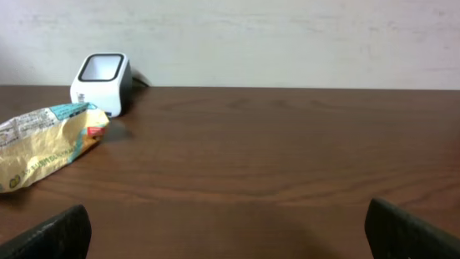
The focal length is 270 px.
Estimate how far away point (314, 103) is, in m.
0.535
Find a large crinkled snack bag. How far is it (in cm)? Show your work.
Location: (38, 141)
Endpoints: (13, 117), (44, 176)
Size in pixels = √((44 - 13)² + (176 - 117)²) = 67 px
True size ≈ 8.3 cm
Depth = focal length · true size / size in pixels = 270 · 8.3 / 67 = 33.4 cm
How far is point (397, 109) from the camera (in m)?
0.512
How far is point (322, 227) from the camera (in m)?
0.285
